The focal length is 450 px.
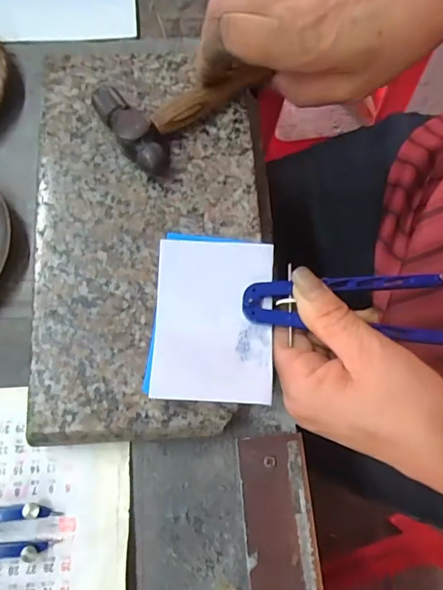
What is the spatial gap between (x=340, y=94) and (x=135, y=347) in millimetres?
187

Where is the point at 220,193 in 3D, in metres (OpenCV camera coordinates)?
(-0.001, -0.062, 0.274)

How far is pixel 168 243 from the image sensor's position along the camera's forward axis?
0.259 meters

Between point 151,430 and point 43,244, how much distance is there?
12.3cm

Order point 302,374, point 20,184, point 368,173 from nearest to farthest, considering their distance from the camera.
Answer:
point 302,374 → point 20,184 → point 368,173

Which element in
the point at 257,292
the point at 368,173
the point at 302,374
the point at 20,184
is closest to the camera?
the point at 302,374

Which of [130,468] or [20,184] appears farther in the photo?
[20,184]

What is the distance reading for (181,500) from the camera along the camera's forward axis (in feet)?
0.807

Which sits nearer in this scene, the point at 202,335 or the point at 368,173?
the point at 202,335

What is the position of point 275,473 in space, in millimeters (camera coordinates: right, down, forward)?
(30, 98, 247)

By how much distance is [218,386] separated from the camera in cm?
22.9

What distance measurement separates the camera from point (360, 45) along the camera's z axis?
0.772ft

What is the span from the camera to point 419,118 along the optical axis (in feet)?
1.538

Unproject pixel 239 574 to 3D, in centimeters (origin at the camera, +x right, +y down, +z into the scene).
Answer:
(1.0, 14.8, 23.7)

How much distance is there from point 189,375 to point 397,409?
0.101 metres

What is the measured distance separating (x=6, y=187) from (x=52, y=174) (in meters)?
0.047

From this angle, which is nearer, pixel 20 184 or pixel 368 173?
pixel 20 184

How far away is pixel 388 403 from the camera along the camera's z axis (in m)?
0.205

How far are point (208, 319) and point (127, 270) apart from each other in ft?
0.180

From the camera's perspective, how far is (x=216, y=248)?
0.858 feet

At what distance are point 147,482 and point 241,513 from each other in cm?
5.4

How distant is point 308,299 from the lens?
9.38 inches

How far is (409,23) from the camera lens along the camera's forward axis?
23.0cm
